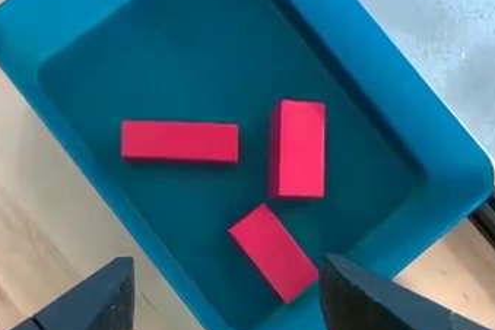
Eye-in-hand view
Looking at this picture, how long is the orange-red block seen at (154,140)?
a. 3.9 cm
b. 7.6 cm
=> b
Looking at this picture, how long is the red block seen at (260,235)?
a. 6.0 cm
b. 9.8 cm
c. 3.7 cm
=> a
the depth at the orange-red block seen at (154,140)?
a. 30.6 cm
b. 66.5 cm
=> a
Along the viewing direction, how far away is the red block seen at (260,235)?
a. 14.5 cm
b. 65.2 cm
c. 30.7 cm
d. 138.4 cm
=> c
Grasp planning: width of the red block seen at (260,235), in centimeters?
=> 2.8 cm
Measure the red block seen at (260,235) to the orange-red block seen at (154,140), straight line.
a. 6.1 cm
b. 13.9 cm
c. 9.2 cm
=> c
